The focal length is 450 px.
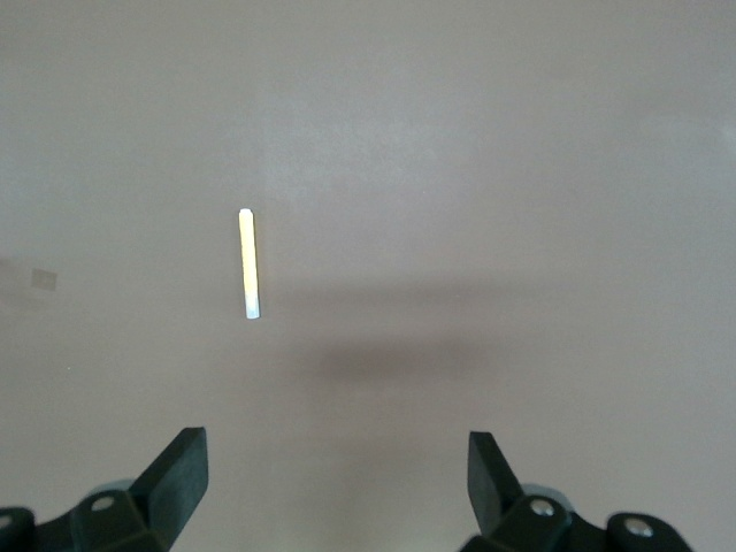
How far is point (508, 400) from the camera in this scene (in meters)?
0.58

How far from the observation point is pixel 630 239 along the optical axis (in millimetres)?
546

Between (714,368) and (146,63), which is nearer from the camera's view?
(146,63)

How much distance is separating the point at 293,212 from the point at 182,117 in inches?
6.68

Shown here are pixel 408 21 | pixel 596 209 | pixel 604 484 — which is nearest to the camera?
pixel 408 21

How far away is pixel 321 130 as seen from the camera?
0.52 metres

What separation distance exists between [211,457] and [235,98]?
45.5 cm

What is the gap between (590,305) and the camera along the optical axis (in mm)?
558

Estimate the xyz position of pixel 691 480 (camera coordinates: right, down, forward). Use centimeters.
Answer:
(43.2, 27.3, 59.4)

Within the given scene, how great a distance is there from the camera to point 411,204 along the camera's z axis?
1.763 feet

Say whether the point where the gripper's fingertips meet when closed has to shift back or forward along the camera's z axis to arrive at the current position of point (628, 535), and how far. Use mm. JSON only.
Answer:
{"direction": "back", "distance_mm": 70}

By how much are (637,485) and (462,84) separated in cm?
57.2

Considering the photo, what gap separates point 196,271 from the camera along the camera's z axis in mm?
548

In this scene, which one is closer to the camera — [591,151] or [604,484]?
[591,151]

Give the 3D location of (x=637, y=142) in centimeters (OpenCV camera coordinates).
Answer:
(32.0, -16.3, 52.9)

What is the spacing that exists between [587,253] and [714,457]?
334 millimetres

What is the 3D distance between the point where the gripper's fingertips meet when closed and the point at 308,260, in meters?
0.40

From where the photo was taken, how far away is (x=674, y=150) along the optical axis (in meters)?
0.53

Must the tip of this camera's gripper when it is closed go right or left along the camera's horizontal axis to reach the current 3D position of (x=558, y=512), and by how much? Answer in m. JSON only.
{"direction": "right", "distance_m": 0.054}

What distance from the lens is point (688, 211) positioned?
0.54 metres

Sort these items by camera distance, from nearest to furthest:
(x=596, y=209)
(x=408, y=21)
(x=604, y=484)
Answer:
1. (x=408, y=21)
2. (x=596, y=209)
3. (x=604, y=484)

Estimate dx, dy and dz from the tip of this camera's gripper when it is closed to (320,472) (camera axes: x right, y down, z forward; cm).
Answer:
(-5.6, 19.8, 42.5)

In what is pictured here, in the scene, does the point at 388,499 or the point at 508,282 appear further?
the point at 388,499

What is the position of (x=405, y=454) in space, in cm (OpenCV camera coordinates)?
(4.6, 23.4, 58.6)

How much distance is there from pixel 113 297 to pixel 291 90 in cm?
33.6

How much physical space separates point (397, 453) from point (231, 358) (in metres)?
0.25

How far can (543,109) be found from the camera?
0.52m
